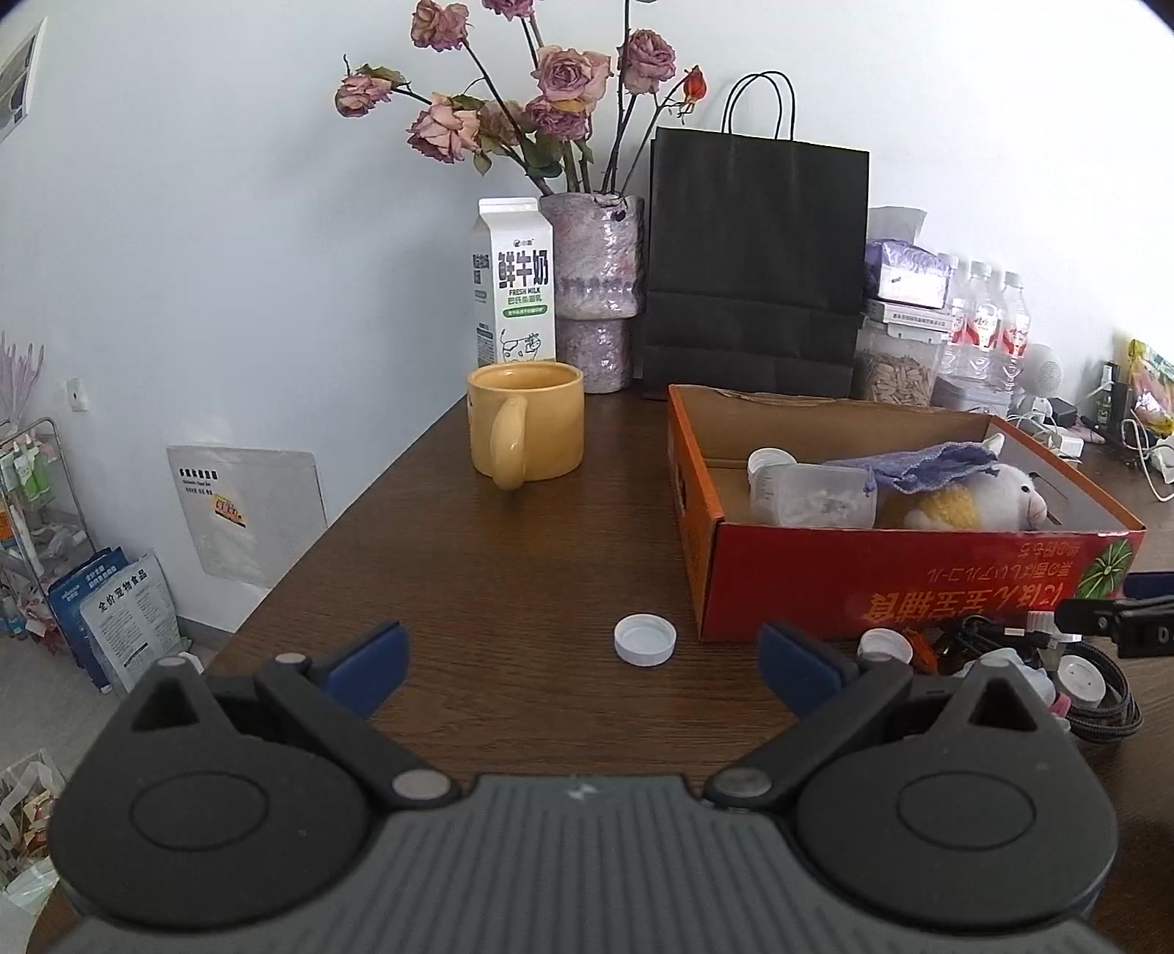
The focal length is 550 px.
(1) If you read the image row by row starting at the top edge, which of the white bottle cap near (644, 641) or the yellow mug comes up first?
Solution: the yellow mug
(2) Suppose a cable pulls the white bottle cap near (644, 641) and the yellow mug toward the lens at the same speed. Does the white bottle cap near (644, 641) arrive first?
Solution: yes
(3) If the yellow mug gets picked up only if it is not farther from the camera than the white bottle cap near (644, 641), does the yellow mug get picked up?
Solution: no
